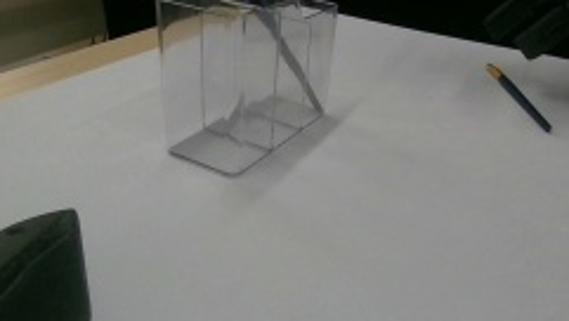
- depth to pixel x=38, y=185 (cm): 30.2
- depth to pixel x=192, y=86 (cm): 31.0
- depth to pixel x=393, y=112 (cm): 42.8
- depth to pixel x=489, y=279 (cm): 25.6
